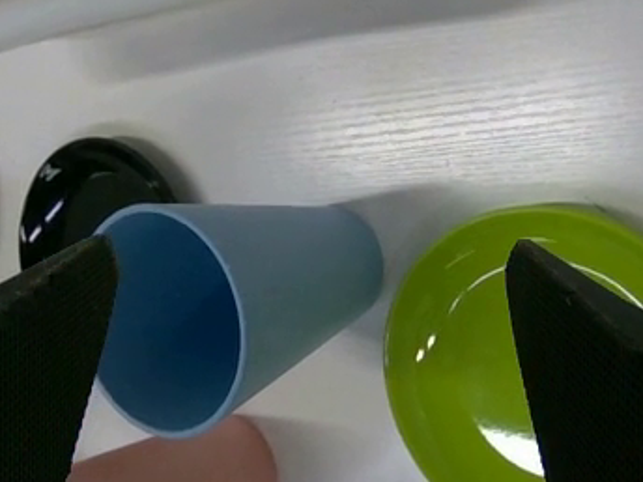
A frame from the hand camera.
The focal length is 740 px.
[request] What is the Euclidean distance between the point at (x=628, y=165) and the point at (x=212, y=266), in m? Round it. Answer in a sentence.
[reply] A straight line from the point at (x=628, y=165) to the point at (x=212, y=266) would be 0.19 metres long.
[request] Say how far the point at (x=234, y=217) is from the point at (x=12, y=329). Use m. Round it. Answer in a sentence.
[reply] The point at (x=234, y=217) and the point at (x=12, y=329) are 0.18 metres apart.
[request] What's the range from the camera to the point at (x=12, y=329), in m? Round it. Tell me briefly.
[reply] The point at (x=12, y=329) is at a depth of 0.11 metres.
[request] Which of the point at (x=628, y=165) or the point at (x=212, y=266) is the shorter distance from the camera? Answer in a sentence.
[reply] Checking the point at (x=628, y=165) against the point at (x=212, y=266), the one with less depth is the point at (x=628, y=165).
